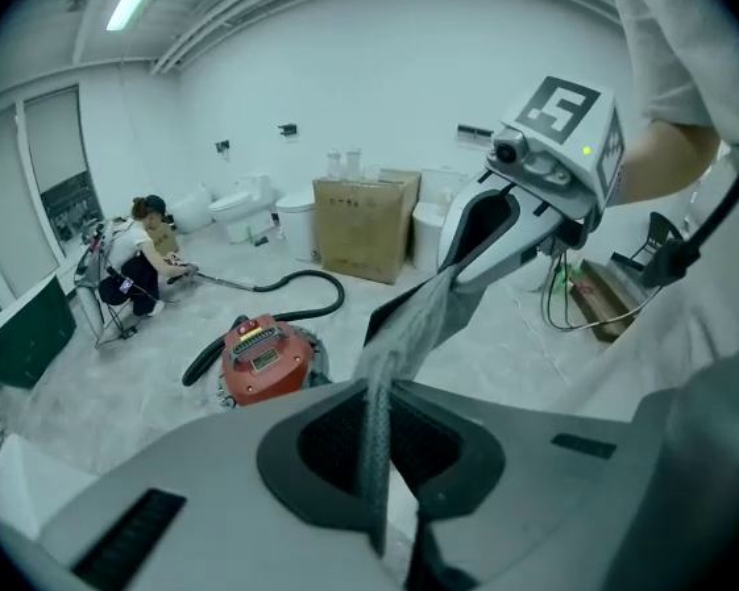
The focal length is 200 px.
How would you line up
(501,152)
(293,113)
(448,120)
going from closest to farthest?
(501,152)
(448,120)
(293,113)

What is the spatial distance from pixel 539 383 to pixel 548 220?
1124 mm

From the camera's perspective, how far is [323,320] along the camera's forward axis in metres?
1.126

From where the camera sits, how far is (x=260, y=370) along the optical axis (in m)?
0.401

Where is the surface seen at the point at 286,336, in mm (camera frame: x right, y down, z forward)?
(-208, 104, 476)

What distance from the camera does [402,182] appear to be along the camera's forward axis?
107.3 cm

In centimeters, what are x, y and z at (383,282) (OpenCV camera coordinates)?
(10.2, -9.3, 138.9)

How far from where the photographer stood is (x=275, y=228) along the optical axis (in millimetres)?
2134

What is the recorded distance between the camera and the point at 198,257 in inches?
66.11

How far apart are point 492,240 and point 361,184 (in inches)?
41.48

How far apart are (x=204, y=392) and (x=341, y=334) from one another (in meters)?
0.741

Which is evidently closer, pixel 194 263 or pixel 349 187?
pixel 349 187

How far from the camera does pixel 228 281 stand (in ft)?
4.496

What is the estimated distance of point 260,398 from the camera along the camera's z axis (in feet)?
1.209

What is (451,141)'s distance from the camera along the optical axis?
133.1 cm

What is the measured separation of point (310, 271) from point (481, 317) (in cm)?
122.0

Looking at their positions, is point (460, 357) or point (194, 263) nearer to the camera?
point (460, 357)

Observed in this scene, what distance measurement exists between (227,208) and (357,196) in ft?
4.756

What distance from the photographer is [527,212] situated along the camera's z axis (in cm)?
11.7

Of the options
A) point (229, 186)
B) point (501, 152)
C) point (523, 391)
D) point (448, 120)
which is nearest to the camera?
point (501, 152)

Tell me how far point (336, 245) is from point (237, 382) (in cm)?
108.0

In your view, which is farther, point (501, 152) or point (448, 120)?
point (448, 120)

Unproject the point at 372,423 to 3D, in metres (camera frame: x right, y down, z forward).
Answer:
(0.001, 0.059, 0.083)
